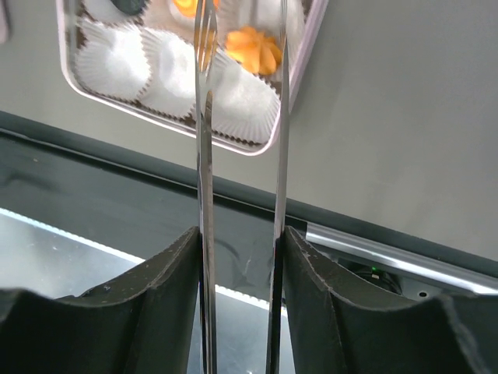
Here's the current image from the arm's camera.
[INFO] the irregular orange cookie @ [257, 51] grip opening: 4.2 centimetres
